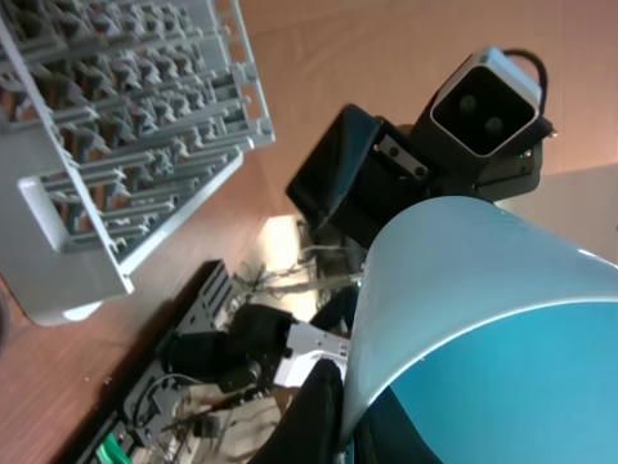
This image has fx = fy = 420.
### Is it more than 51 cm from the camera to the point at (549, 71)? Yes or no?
yes

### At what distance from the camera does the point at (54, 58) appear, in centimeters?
Somewhere near 41.4 cm.

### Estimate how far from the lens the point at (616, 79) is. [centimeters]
78.0 cm, roughly.

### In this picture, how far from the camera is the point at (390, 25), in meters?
I'd estimate 0.831 m.

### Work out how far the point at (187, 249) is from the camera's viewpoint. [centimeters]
It's roughly 63.3 cm from the lens.

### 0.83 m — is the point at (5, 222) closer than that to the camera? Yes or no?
yes

